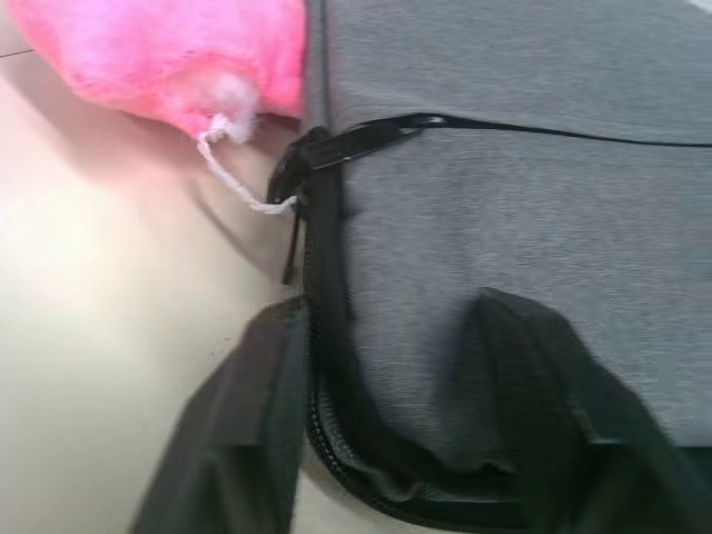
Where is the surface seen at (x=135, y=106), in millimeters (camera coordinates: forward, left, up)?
(130, 66, 48)

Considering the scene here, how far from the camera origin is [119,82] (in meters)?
0.12

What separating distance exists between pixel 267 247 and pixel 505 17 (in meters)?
0.11

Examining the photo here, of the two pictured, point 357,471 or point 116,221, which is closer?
point 357,471

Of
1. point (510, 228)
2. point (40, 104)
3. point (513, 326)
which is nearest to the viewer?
point (513, 326)

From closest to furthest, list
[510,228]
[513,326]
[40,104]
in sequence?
[513,326], [510,228], [40,104]

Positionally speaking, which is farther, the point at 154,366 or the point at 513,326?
the point at 154,366

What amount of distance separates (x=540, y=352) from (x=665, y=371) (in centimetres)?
4.8

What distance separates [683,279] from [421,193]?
0.07 m

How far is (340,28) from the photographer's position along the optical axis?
0.444 feet

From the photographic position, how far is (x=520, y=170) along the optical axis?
0.11 meters

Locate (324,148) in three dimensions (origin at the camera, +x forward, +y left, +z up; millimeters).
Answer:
(108, 8, 29)

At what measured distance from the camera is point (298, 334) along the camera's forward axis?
8.1cm

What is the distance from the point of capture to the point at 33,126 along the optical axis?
0.448ft

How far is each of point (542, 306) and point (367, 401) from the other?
38mm

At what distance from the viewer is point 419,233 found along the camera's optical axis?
10.0 centimetres

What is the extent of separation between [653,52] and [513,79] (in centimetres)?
7.1

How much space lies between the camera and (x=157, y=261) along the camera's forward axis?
4.98 inches

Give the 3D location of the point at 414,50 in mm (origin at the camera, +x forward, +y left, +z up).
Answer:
(132, -18, 66)

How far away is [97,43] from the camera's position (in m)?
0.11

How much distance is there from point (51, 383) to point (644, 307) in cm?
14.0

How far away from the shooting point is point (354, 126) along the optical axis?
0.11 m
